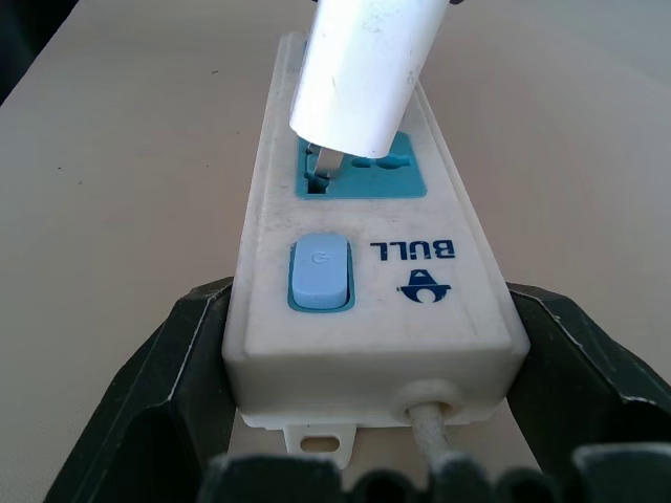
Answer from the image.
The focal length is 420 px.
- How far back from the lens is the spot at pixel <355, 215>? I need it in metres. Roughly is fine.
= 0.10
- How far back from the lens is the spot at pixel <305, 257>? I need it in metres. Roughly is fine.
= 0.08
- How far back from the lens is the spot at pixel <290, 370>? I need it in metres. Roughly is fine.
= 0.07
